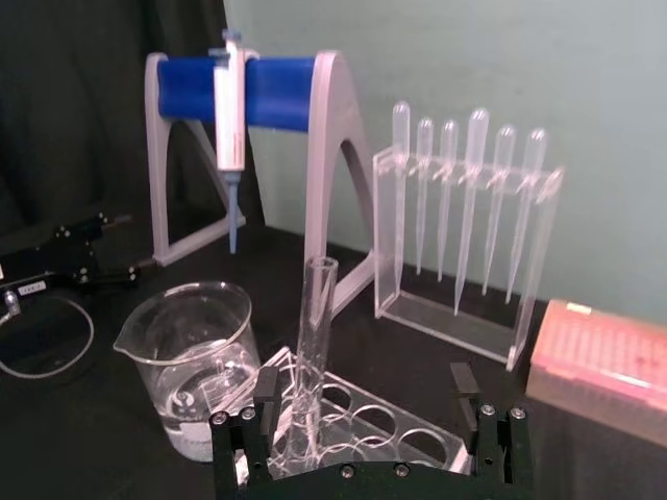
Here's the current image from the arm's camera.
- The point at (235,99) is how far from the camera? I need it in m. Just the number.
= 0.421
- Guess how far the point at (503,161) is from the lens. I need it in m. Just the number.
= 0.328
- Of the point at (606,421) and the point at (442,109), is the latter farther from the camera?
= Yes
- Tell me which of the point at (307,130) and the point at (516,20) is more distant from the lens.
= point at (516,20)
